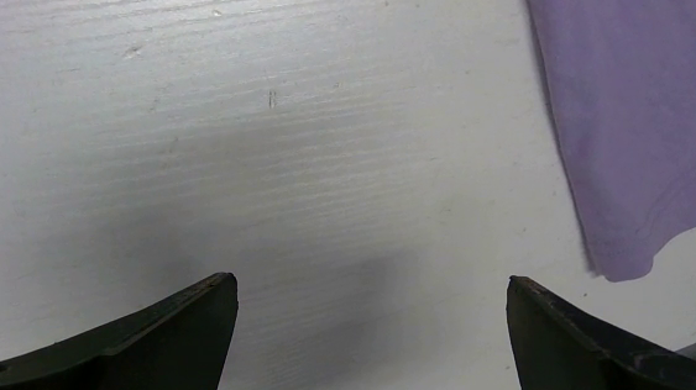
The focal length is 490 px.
The lavender-purple cloth t-shirt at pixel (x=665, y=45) sits 198 mm from the gripper's fingertips.
